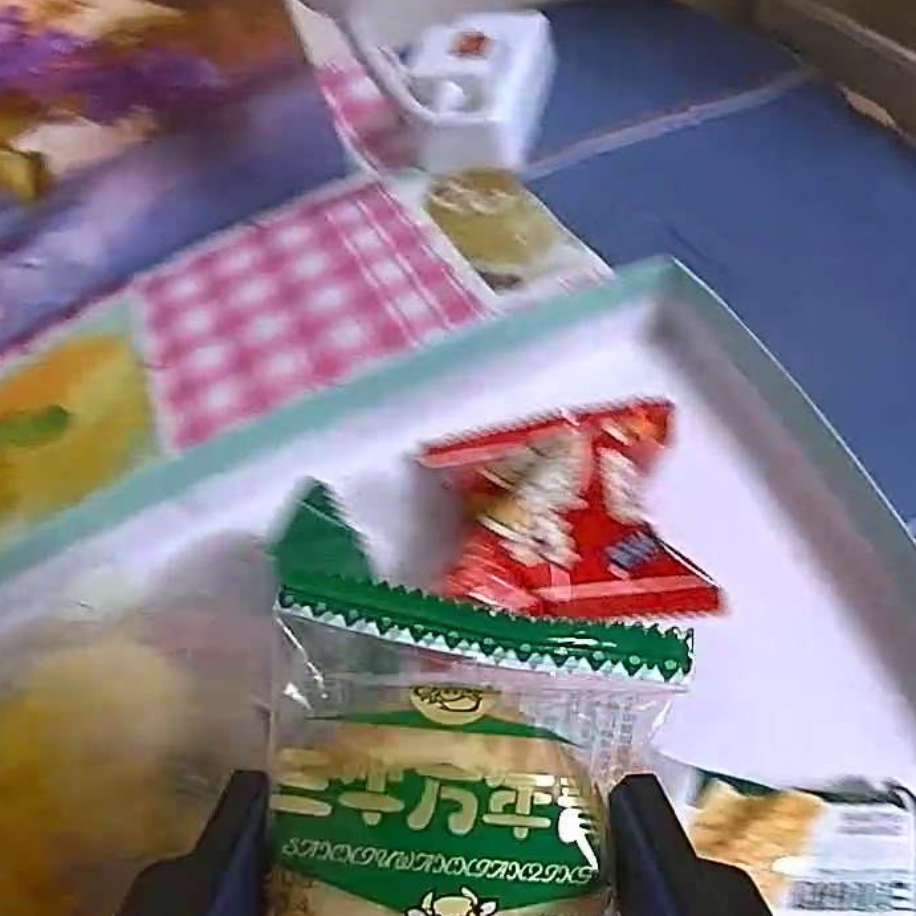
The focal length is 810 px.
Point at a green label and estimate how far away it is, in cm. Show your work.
Position in the image: (512, 841)
Opposite edges: (272, 828), (597, 852)
Size in the image = sqrt((597 - 272)^2 + (852 - 828)^2) = 326 px
Real size ≈ 4.2 cm
Depth = focal length * real size / size in the image = 810 * 4.2 / 326 = 10.4 cm
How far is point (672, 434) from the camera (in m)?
0.242
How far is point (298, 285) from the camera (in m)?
0.317
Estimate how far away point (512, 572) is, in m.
0.188
